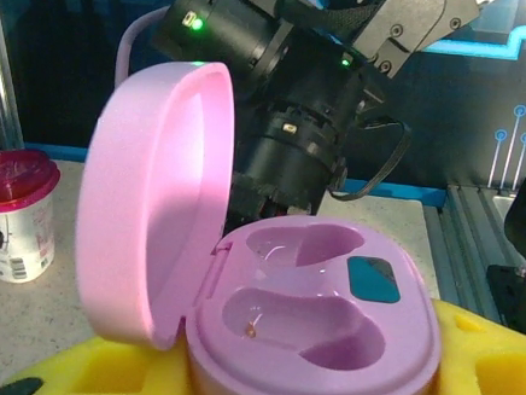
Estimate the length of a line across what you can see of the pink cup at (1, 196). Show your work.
Physical span ≈ 12.4 cm
Endpoints: (1, 152), (1, 279)
Apparent span = 279 - 152 = 127 px
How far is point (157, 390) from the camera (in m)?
0.060
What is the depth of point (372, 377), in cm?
5.9
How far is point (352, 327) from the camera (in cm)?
7.2
